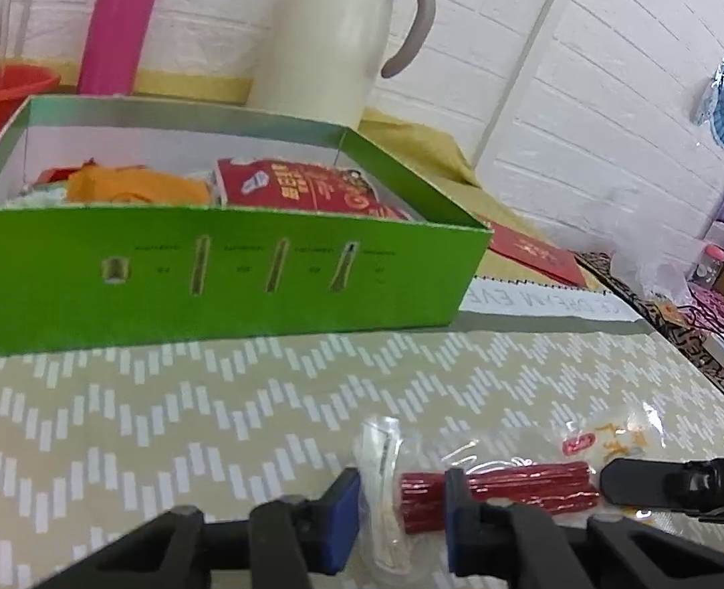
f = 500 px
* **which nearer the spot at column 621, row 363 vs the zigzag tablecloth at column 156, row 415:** zigzag tablecloth at column 156, row 415
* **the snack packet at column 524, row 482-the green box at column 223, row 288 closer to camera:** snack packet
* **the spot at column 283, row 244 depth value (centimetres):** 22.3
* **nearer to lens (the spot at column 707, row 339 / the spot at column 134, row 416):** spot at column 134, row 416
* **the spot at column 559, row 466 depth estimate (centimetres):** 17.1
